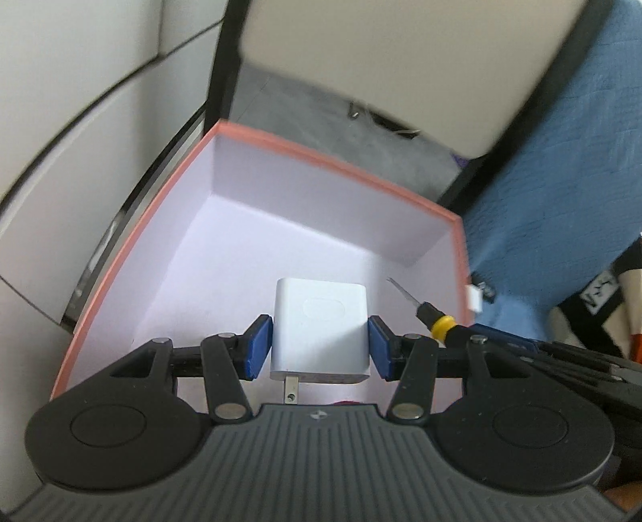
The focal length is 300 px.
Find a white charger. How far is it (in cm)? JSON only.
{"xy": [319, 337], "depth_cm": 13.3}
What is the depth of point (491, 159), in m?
0.31
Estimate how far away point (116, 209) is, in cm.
42.6
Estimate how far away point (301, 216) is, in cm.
40.4
